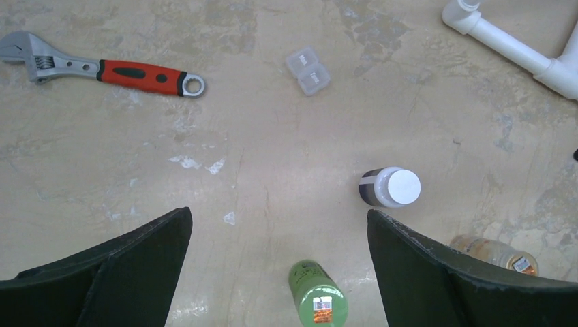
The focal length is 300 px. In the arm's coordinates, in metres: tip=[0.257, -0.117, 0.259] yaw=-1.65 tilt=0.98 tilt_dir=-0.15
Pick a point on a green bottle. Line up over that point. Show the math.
Green bottle: at (320, 299)
Where the gripper would land: (267, 207)
Error right in the picture ≈ 0.049 m
Error up in the picture ≈ -0.086 m
Picture right, in the arm's axes = (cos(yaw), sin(yaw)) = (cos(-1.65), sin(-1.65)) = (-0.079, -0.997)
Picture up, in the arm's axes = (-sin(yaw), cos(yaw)) = (0.997, -0.079)
Move = error right * picture right + error up * picture up = 0.049 * (-0.079, -0.997) + (-0.086) * (0.997, -0.079) = (-0.090, -0.042) m
New position = tip + move = (0.257, -0.117) + (-0.090, -0.042) = (0.167, -0.159) m
Length of the move = sqrt((-0.090)^2 + (-0.042)^2) = 0.099 m
Lined up to begin with (within 0.02 m)? 0.099 >= 0.02, so no
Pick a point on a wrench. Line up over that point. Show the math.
Wrench: at (51, 64)
Where the gripper would land: (267, 207)
Error right in the picture ≈ -0.279 m
Error up in the picture ≈ 0.180 m
Picture right, in the arm's axes = (cos(yaw), sin(yaw)) = (cos(-1.65), sin(-1.65)) = (-0.079, -0.997)
Picture up, in the arm's axes = (-sin(yaw), cos(yaw)) = (0.997, -0.079)
Move = error right * picture right + error up * picture up = -0.279 * (-0.079, -0.997) + 0.180 * (0.997, -0.079) = (0.202, 0.264) m
New position = tip + move = (0.257, -0.117) + (0.202, 0.264) = (0.459, 0.147) m
Length of the move = sqrt(0.202^2 + 0.264^2) = 0.332 m
Lined up to begin with (within 0.02 m)? 0.332 >= 0.02, so no
